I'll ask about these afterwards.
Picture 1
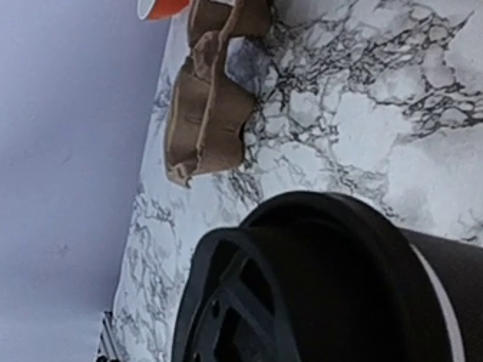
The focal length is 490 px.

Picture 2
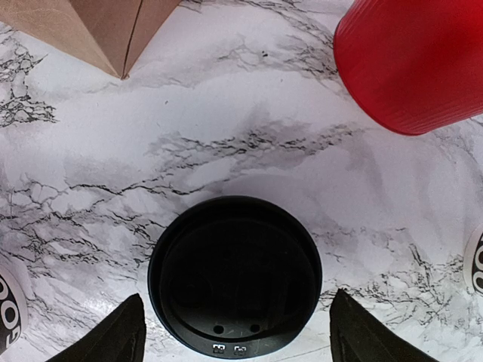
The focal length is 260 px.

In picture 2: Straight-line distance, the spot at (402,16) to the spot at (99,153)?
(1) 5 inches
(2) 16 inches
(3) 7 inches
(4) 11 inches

3

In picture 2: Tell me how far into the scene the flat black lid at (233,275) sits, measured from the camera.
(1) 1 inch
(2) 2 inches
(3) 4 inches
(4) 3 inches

3

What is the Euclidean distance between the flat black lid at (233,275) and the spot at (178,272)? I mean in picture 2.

1 inch

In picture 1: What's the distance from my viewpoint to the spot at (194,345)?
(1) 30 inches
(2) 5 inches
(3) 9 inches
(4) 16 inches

2

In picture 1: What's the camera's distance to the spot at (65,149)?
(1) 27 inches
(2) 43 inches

1

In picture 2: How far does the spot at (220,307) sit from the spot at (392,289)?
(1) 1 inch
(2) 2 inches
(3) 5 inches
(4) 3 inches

3

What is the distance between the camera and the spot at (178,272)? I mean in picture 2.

4 inches

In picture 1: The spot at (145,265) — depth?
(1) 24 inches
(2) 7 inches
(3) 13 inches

1

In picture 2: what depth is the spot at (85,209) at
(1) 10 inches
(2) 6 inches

2

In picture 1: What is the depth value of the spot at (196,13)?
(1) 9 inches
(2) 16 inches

2

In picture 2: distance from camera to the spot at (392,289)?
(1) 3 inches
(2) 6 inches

2

